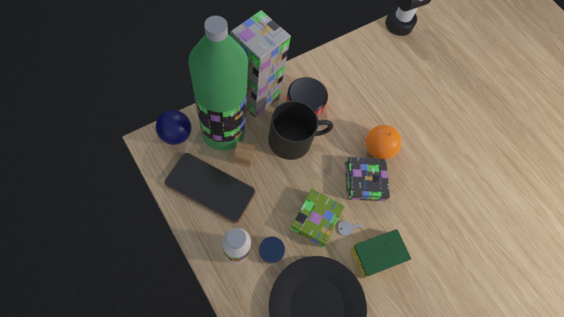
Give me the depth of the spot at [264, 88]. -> Maybe 75.0cm.
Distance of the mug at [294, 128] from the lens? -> It's roughly 82.5cm from the lens.
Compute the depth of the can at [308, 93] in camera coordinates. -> I'd say 82.5cm.
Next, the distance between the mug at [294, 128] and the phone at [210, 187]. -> Just about 21.2cm.
